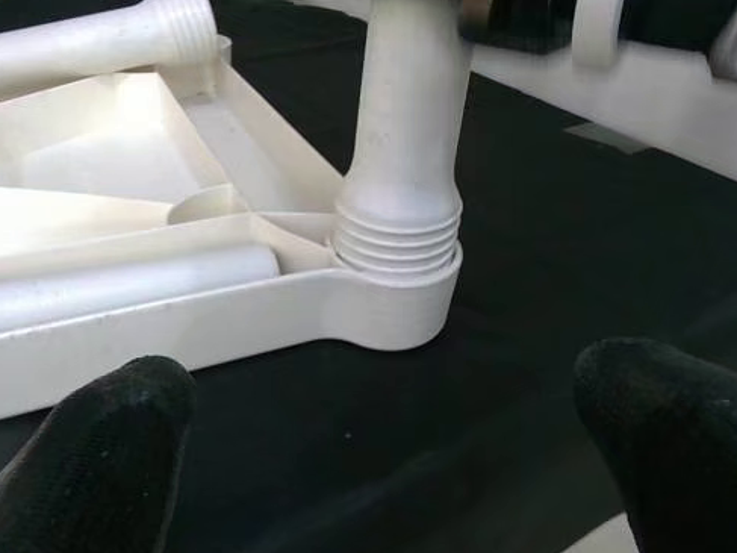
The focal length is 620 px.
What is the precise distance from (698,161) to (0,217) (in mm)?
432

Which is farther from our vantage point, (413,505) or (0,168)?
(0,168)

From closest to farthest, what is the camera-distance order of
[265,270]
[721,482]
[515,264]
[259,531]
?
[721,482]
[259,531]
[265,270]
[515,264]

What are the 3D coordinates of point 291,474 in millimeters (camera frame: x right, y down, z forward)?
(-24, 62, 189)

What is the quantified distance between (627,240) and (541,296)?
8.8cm

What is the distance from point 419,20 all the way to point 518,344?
0.13 metres

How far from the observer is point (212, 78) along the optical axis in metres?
0.41

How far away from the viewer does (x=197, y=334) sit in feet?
0.65

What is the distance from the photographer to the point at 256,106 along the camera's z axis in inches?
14.79

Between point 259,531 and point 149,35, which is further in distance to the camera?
point 149,35

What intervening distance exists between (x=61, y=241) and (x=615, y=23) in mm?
200

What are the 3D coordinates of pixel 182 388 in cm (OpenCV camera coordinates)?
(-2.8, 1.7, 9.1)

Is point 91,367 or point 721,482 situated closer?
point 721,482

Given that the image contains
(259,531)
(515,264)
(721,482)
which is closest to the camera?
(721,482)

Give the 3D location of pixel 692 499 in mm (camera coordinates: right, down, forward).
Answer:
(39, 27, 74)

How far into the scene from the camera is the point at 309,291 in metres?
0.21

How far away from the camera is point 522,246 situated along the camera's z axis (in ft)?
1.05

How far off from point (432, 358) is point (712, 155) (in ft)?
1.02

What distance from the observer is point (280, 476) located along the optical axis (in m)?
0.19

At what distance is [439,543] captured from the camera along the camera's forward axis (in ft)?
0.69

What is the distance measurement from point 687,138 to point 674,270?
17.2cm

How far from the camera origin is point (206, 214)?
25.4 centimetres

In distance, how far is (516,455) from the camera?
0.721ft
